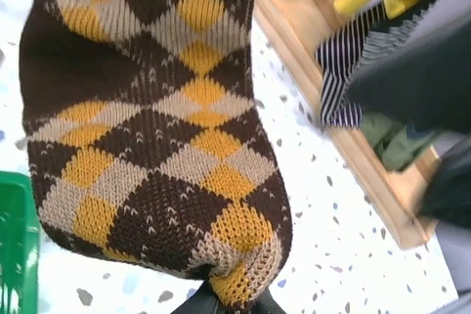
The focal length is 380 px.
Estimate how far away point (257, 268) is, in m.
0.102
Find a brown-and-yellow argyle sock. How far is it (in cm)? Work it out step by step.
Location: (154, 173)
Opposite edges: (30, 160), (261, 129)
Span in the image = sqrt((261 - 30)**2 + (160 - 129)**2) = 233 px
True span ~ 7.0 cm
Distance from the camera = focal length * true span / span in the image = 380 * 7.0 / 233 = 11.4 cm
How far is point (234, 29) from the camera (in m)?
0.112
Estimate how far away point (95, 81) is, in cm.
11.8
